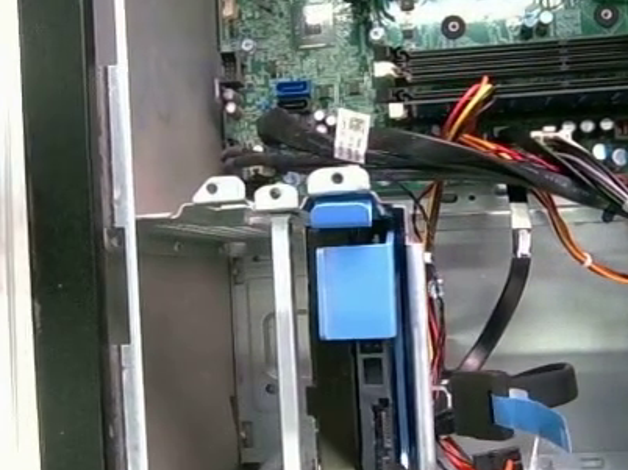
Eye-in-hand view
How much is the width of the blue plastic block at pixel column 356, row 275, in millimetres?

About 22 mm

